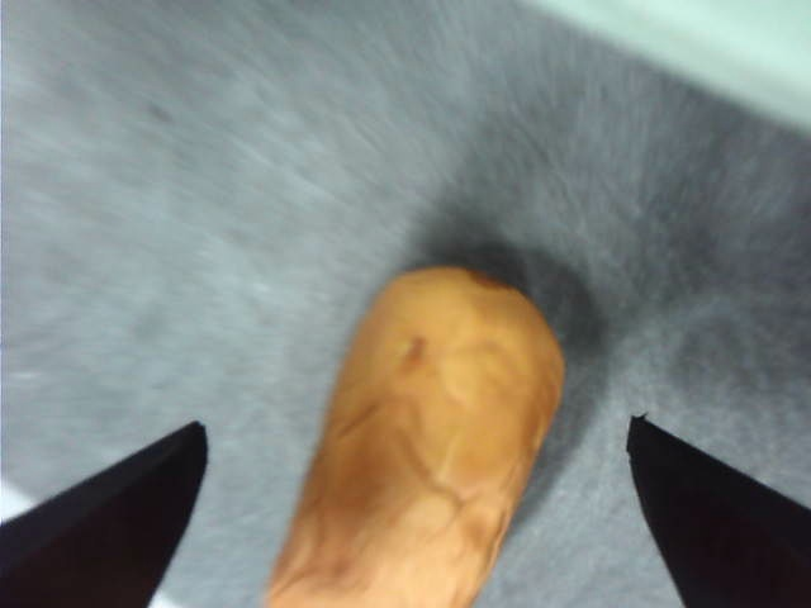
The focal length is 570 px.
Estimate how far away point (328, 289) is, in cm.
15.9
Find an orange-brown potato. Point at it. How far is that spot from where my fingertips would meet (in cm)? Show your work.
Where the fingertips would meet: at (420, 439), depth ~ 12.3 cm
Orange-brown potato: at (446, 398), depth ~ 11.2 cm
Forward = object depth - fingertip depth = 11.2 - 12.3 = -1.1 cm
Right of the fingertips ~ 0.5 cm
Down from the fingertips ~ -1.1 cm
Straight-line distance = sqrt(forward**2 + right**2 + down**2) = sqrt((-1.1)**2 + 0.5**2 + (-1.1)**2) = 1.6 cm
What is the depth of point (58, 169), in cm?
17.5
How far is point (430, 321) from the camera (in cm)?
11.7
